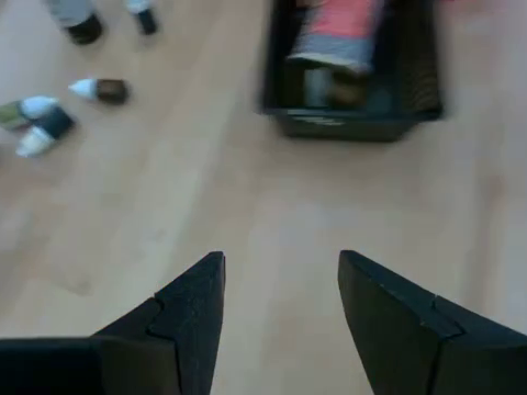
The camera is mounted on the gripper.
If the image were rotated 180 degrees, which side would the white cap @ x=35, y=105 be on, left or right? right
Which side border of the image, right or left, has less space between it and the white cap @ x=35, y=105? left
